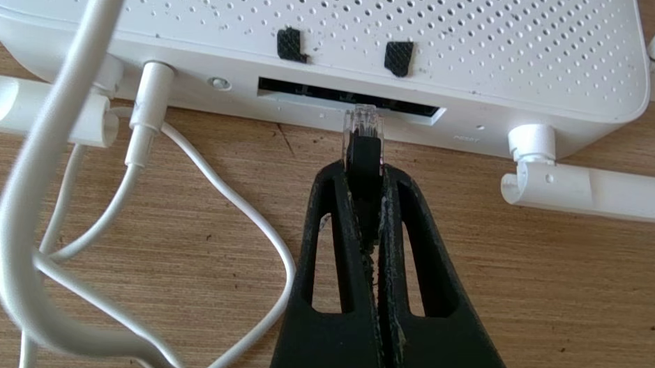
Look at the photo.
What is the true 3D distance from the router @ (310, 18) to the point at (540, 130) (mm)? Answer: 75
What's the distance between the point at (293, 201) and the point at (460, 334) (mm)? Answer: 78
Which is nearer to us in this shot, the point at (496, 291) or the router @ (310, 18)? Answer: router @ (310, 18)
